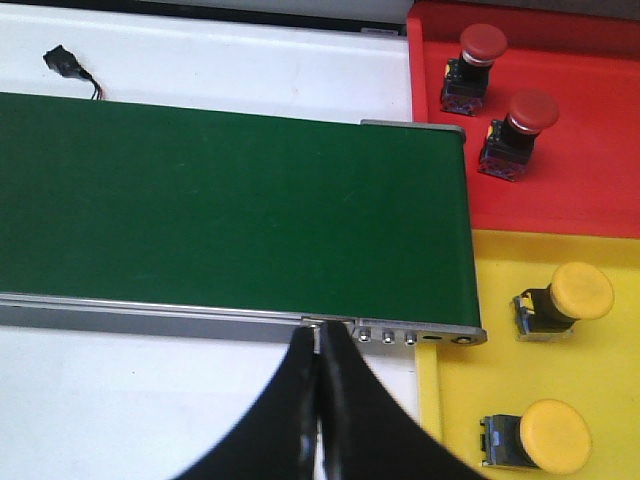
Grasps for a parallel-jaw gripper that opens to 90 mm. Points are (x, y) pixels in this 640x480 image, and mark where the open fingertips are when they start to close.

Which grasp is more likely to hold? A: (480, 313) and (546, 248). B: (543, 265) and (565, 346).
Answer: B

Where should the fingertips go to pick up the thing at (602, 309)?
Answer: [[530, 268], [594, 343]]

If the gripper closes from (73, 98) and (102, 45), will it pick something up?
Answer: No

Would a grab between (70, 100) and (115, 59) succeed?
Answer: No

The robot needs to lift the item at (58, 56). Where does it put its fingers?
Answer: [[54, 82], [85, 55]]

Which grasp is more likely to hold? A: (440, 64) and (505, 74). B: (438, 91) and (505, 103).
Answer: A

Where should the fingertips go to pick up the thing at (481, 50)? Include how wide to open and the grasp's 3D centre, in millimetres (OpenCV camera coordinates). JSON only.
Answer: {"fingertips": [[439, 66], [505, 66]], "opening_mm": 58, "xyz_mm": [134, -140, 428]}

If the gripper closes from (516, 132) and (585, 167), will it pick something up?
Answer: No

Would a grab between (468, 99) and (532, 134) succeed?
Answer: No

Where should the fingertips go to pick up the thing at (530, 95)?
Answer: [[486, 114], [552, 149]]

